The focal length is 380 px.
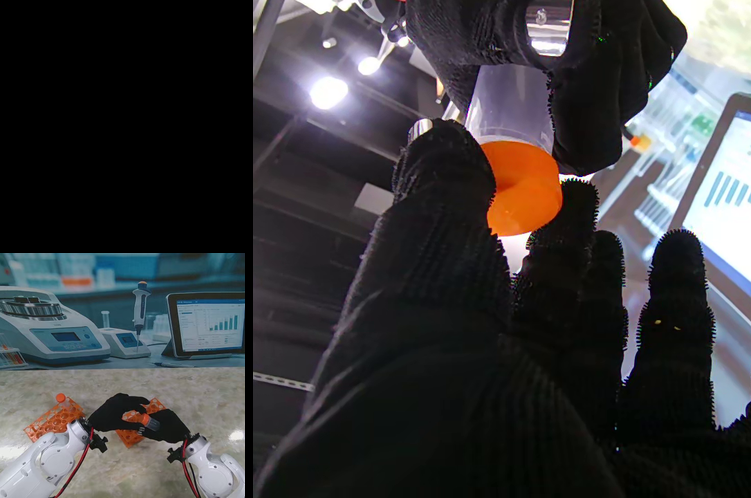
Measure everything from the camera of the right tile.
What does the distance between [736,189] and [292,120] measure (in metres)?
4.684

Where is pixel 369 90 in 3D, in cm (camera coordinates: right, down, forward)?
(-139.7, -172.1, 439.8)

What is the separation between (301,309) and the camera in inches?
115.29

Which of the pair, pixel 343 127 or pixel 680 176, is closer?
pixel 680 176

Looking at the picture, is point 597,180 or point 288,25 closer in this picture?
point 597,180

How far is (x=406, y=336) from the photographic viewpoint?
0.067 metres

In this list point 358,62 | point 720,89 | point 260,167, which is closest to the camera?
point 720,89

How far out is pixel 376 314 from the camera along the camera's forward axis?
69 millimetres

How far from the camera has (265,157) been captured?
13.440 feet

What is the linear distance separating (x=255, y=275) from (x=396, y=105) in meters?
2.322

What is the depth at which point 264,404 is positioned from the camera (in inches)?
88.71

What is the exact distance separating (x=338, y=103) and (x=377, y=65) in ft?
1.890

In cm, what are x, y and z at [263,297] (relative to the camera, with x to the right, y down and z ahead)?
(-158.6, 33.2, 288.3)

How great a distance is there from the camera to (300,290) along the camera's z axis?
10.145 ft

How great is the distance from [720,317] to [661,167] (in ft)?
1.401

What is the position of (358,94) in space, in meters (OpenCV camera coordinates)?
(-1.528, -1.681, 4.433)

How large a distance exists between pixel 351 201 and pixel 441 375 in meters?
4.520

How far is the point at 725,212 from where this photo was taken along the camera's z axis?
2.282 feet

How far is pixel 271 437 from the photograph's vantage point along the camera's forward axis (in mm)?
2030

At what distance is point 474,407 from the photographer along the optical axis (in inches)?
2.23

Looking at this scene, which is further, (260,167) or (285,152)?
(285,152)

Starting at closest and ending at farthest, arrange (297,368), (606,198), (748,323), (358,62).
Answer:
(748,323) < (606,198) < (297,368) < (358,62)

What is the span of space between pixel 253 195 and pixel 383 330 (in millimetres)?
4184
